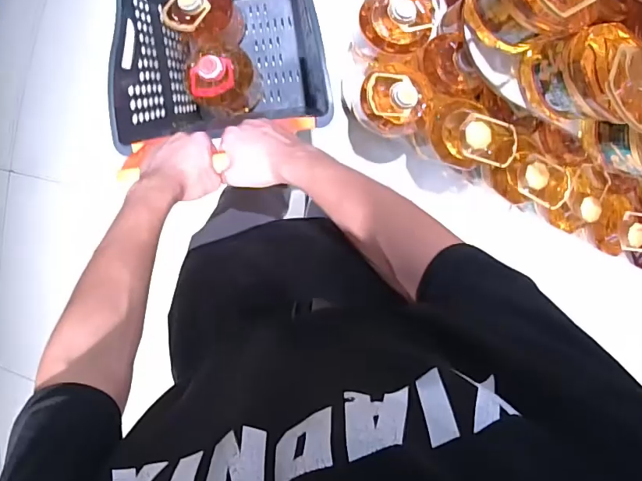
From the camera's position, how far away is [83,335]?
33.4 centimetres

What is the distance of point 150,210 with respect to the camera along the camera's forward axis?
1.507 feet

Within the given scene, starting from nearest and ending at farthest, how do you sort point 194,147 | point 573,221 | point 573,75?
1. point 194,147
2. point 573,75
3. point 573,221

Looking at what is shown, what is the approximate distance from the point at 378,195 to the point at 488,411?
0.247 m

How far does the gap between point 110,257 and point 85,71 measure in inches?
49.94

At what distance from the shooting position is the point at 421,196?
4.240ft

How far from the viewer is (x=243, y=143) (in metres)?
0.546

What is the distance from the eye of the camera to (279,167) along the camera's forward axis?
1.690 ft

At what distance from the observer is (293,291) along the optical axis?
1.454 ft

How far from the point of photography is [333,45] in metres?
1.243

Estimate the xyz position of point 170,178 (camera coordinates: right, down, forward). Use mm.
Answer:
(-162, -72, 506)

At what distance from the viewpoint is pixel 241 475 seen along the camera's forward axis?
0.213 metres

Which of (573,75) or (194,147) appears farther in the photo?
(573,75)

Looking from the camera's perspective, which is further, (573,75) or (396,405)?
(573,75)

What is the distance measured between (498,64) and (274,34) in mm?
635

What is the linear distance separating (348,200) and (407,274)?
0.095m

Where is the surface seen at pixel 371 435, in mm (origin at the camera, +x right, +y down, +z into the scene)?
(27, 93, 219)

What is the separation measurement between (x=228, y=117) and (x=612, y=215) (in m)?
1.072

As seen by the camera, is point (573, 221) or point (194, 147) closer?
point (194, 147)

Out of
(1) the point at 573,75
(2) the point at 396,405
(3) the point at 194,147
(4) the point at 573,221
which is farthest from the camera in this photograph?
(4) the point at 573,221

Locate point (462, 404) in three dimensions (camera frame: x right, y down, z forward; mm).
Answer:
(76, 82, 231)

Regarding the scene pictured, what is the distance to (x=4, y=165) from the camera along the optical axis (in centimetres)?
135.1

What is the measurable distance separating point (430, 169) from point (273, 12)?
637 mm
